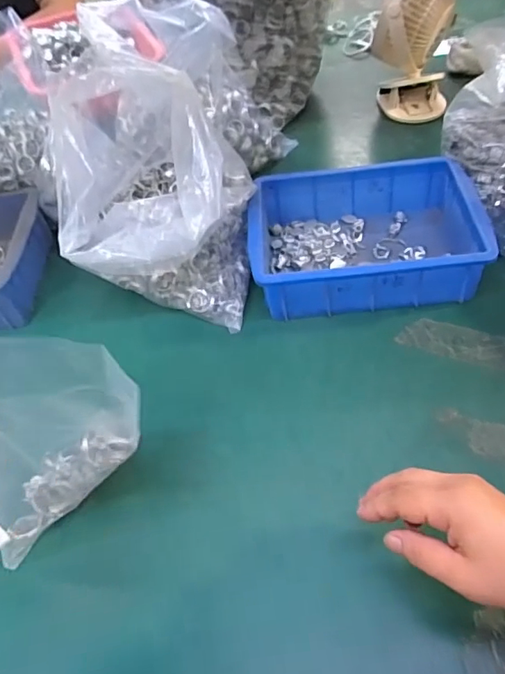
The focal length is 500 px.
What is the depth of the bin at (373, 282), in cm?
56.8
